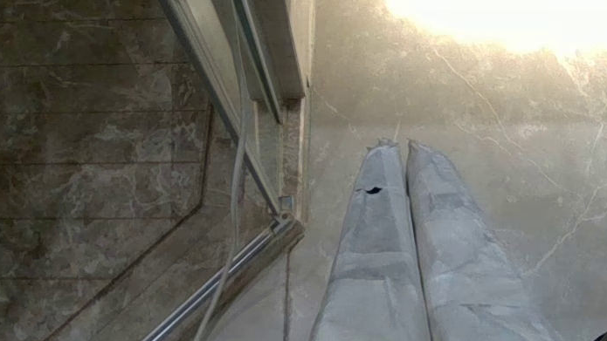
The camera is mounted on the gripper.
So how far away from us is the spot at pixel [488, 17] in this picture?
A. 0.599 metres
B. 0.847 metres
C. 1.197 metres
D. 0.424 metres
B
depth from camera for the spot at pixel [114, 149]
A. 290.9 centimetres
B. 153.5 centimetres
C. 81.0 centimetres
C
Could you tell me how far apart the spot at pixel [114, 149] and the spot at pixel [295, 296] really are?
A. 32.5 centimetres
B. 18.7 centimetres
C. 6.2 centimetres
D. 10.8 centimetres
A
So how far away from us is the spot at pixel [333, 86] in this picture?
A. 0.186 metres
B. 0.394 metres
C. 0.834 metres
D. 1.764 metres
C
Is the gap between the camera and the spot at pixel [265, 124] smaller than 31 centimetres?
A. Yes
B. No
B
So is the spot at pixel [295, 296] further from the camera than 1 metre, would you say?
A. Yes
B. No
B
